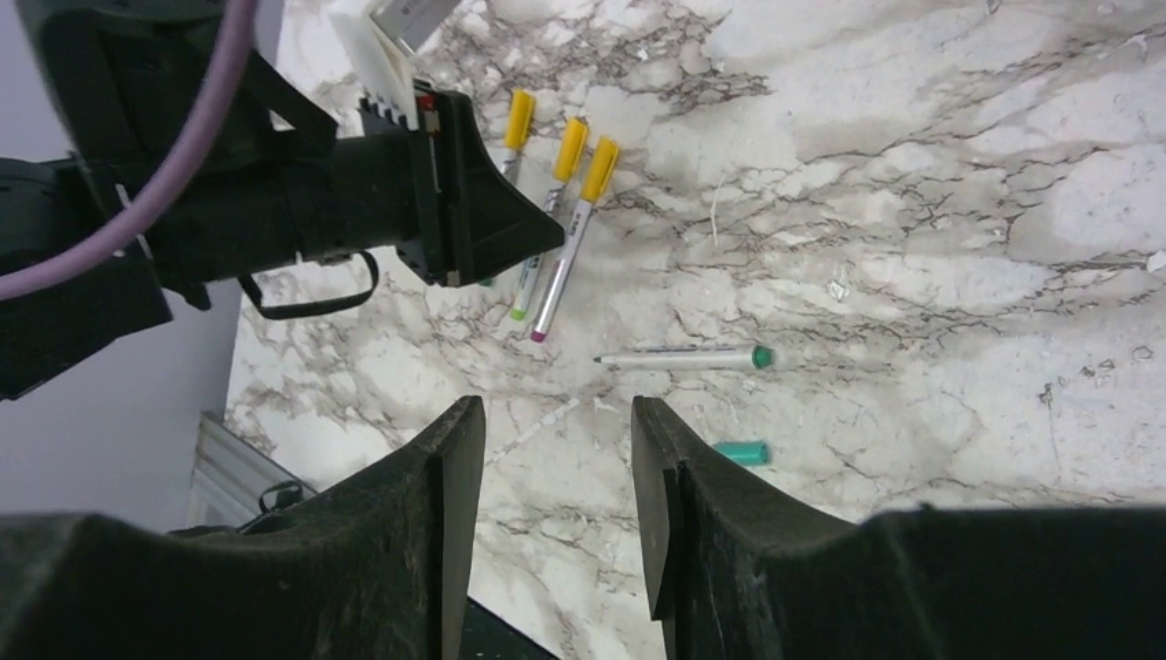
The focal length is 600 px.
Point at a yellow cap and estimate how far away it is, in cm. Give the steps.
Position in the image: (524, 102)
Endpoints: (513, 149), (525, 93)
Apparent span = sqrt((525 - 513)^2 + (149 - 93)^2) = 57 px
Actual span: about 4.0 cm
Depth = focal length * actual span / apparent span = 600 * 4.0 / 57 = 42.1 cm
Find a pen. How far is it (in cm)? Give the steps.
Position in the image: (605, 157)
Endpoints: (538, 341), (611, 141)
Apparent span = sqrt((611 - 538)^2 + (341 - 141)^2) = 213 px
Actual span: about 13.9 cm
Depth = focal length * actual span / apparent span = 600 * 13.9 / 213 = 39.2 cm
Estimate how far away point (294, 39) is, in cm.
60.7
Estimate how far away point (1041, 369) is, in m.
0.26
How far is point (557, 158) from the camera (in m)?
0.41
